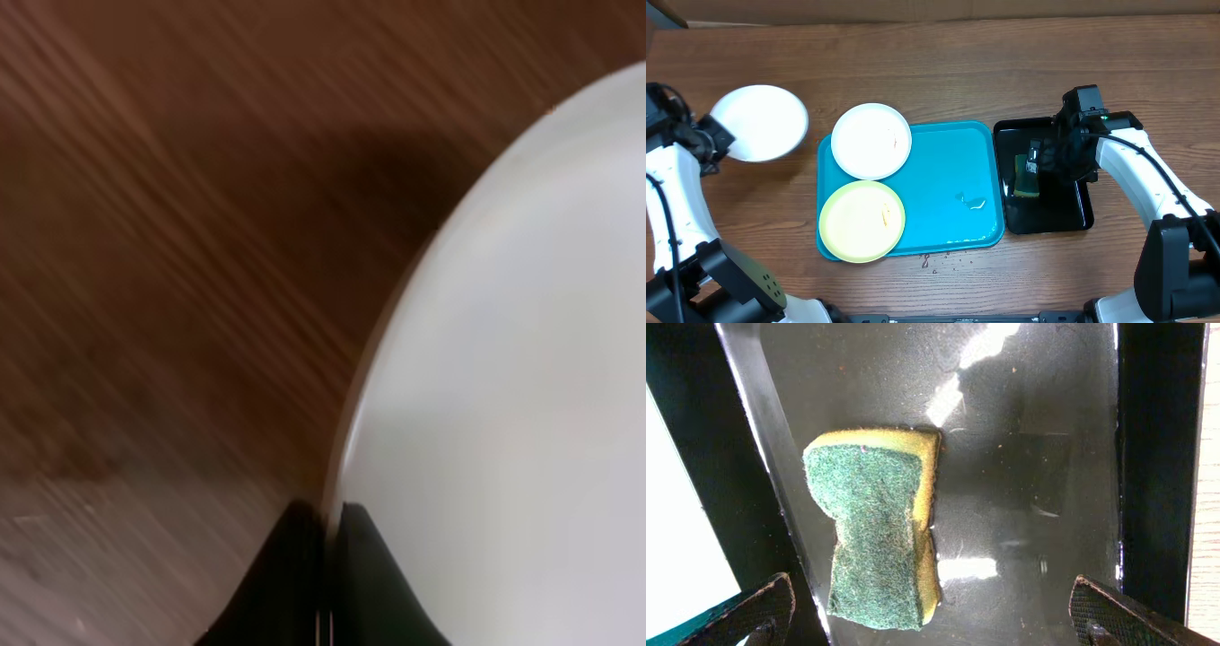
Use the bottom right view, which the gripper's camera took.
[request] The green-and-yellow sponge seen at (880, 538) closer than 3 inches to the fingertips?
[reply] yep
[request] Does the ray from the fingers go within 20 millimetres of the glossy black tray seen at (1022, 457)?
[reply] nope
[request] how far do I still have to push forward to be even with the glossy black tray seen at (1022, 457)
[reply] The glossy black tray seen at (1022, 457) is 0.05 metres ahead.
